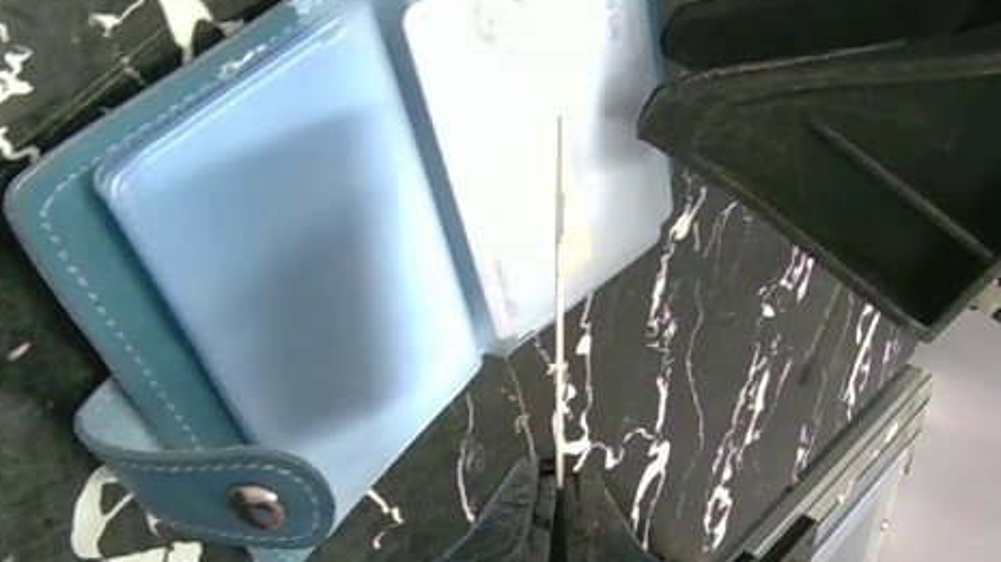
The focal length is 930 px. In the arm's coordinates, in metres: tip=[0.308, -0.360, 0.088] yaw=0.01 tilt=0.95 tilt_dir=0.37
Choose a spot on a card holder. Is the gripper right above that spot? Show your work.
Card holder: at (287, 229)
Where the gripper would land: (314, 361)
Offset right in the picture ≈ -0.002 m
Offset up in the picture ≈ 0.028 m
Picture right, in the arm's axes = (cos(yaw), sin(yaw)) = (cos(0.01), sin(0.01)) = (1.000, 0.010)
Picture up, in the arm's axes = (-sin(yaw), cos(yaw)) = (-0.010, 1.000)
Move = offset right * picture right + offset up * picture up = -0.002 * (1.000, 0.010) + 0.028 * (-0.010, 1.000) = (-0.002, 0.028) m
Goal = tip + move = (0.308, -0.360) + (-0.002, 0.028) = (0.306, -0.332) m
Distance to move = sqrt((-0.002)^2 + 0.028^2) = 0.028 m
Lined up (within 0.02 m)? 0.028 >= 0.02, so no
